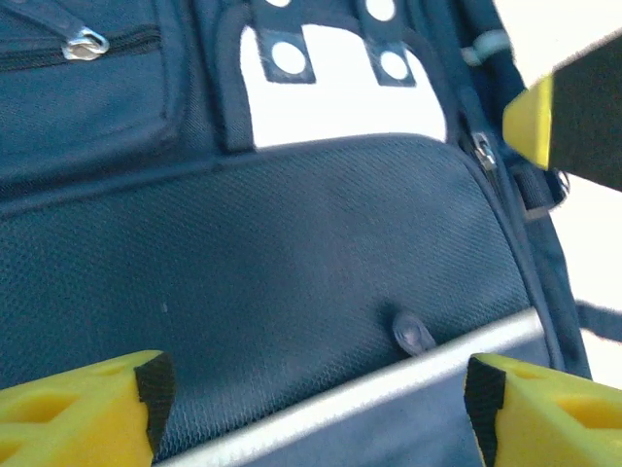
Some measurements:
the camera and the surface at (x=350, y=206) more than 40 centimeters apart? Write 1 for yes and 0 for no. 0
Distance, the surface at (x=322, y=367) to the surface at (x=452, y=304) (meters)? ~0.065 meters
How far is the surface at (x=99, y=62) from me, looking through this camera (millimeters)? Depth: 142 millimeters.
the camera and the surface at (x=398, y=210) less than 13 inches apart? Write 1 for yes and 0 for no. 1
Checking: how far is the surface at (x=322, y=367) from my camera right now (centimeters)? 13.8 centimeters or so.
